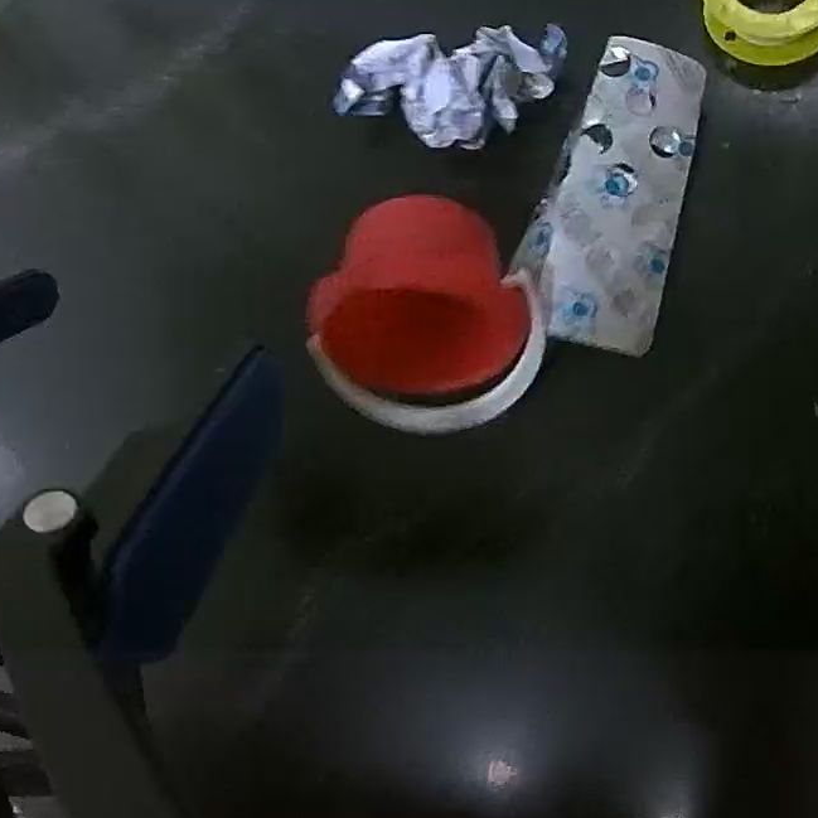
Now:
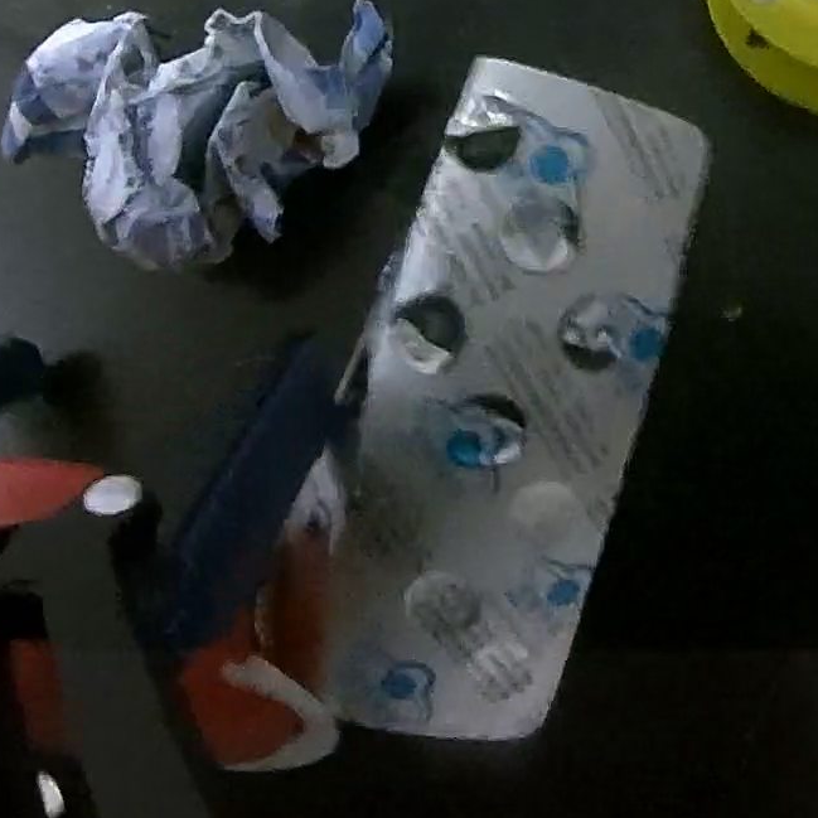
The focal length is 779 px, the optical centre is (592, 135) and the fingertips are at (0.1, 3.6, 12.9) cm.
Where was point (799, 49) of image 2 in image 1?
[742, 31]
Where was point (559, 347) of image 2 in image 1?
[650, 146]
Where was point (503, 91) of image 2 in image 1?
[620, 47]
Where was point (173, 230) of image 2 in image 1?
[472, 114]
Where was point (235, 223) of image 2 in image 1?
[489, 122]
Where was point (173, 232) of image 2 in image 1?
[472, 116]
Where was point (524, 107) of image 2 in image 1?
[629, 53]
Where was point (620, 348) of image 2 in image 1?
[675, 149]
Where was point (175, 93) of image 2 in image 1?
[474, 56]
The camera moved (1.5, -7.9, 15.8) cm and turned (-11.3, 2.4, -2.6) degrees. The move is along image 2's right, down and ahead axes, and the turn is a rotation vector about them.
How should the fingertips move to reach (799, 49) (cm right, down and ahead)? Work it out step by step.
Same point in image 1: (742, 31)
Lens distortion: small
Corrected for the turn = (742, 31) rotated by (11.3, -2.4, 2.6) degrees = (723, -124)
Shift in y = -124 − 49 = -173 px
Pixels from centre = -124 − 135 = -259 px
Depth = (focal length × move down − pixels from centre × move ahead) / shift = (779 × (-7.9) − (-259) × 15.8) / (-173) = (-6154.1 − (-4092.2)) / (-173) = -2061.9 / (-173) = 11.9 cm
Right of the camera = (x − centre x) × depth / focal length = (799 − 592) × 11.9 / 779 = 3.2 cm
Down from the camera = (y − centre y) × depth / focal length = (49 − 135) × 11.9 / 779 = -1.3 cm
From the fingertips = (right, down, depth) − fingertips = (3.2, -1.3, 11.9) − (0.1, 3.6, 12.9) = (3.1, -4.9, -1.0) cm
Between the fingers? no
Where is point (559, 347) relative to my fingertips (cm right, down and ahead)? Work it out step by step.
Same point in image 1: (650, 146)
Lens distortion: small
Corrected for the turn = (650, 146) rotated by (11.3, -2.4, 2.6) degrees = (621, -7)
Shift in y = -7 − 347 = -354 px
Pixels from centre = -7 − 135 = -142 px
Depth = (focal length × move down − pixels from centre × move ahead) / shift = (779 × (-7.9) − (-142) × 15.8) / (-354) = (-6154.1 − (-2243.6)) / (-354) = -3910.5 / (-354) = 11.0 cm
Right of the camera = (x − centre x) × depth / focal length = (559 − 592) × 11.0 / 779 = -0.5 cm
Down from the camera = (y − centre y) × depth / focal length = (347 − 135) × 11.0 / 779 = 3.0 cm
From the fingertips = (right, down, depth) − fingertips = (-0.5, 3.0, 11.0) − (0.1, 3.6, 12.9) = (-0.6, -0.6, -1.9) cm
Between the fingers? maybe
